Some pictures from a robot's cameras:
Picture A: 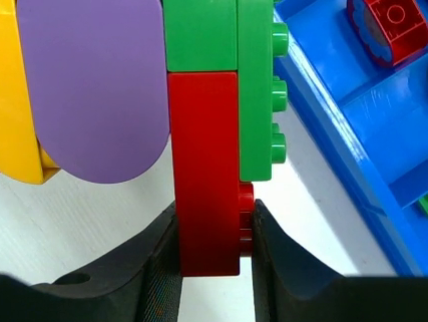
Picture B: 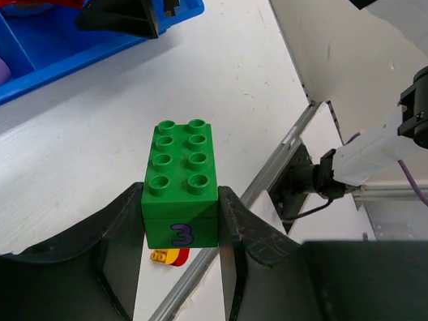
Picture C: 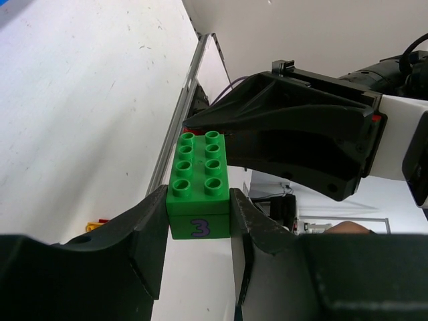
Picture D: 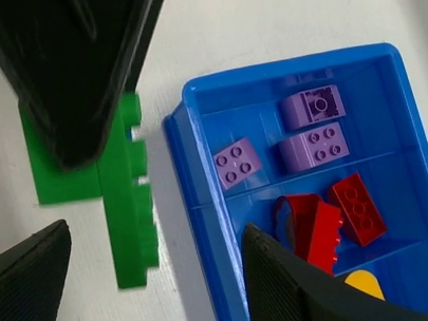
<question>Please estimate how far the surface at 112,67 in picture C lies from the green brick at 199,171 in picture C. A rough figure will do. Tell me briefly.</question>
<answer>My estimate is 320 mm.</answer>
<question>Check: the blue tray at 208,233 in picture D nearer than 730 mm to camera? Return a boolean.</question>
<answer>true</answer>
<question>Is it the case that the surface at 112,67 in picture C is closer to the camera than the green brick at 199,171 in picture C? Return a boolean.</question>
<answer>false</answer>
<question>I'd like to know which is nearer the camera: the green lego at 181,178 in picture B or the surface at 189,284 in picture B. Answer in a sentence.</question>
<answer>The green lego at 181,178 in picture B is in front.</answer>
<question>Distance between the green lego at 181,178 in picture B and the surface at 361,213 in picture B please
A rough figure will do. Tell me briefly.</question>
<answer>Looks like 1036 mm.</answer>
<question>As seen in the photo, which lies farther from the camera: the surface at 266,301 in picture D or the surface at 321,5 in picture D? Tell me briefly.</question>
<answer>My answer is the surface at 321,5 in picture D.</answer>
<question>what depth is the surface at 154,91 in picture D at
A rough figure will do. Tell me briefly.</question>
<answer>Approximately 380 mm.</answer>
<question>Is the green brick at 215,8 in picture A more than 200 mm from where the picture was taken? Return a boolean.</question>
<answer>false</answer>
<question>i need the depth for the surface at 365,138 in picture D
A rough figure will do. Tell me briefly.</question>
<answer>Maybe 406 mm.</answer>
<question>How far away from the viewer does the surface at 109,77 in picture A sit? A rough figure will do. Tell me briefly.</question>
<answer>I'd say 107 mm.</answer>
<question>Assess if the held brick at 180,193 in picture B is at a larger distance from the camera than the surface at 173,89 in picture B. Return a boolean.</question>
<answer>false</answer>
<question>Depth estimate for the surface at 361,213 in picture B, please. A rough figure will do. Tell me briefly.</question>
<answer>I'd say 1041 mm.</answer>
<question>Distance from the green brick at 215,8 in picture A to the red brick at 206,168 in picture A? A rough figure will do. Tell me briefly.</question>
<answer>Close to 43 mm.</answer>
